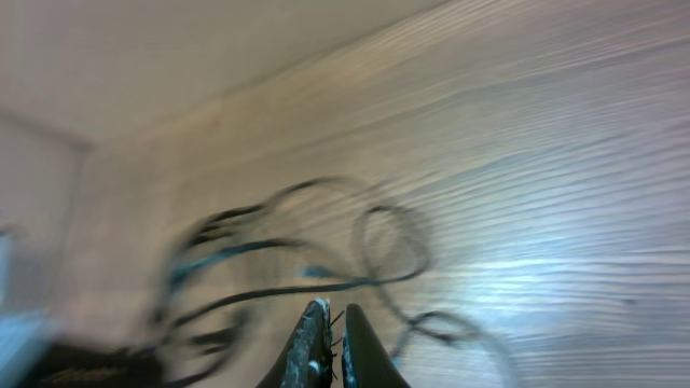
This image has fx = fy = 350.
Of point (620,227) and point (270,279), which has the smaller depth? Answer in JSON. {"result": "point (620,227)"}
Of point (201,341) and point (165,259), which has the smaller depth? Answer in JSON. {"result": "point (201,341)"}
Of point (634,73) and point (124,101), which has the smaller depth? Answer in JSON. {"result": "point (634,73)"}
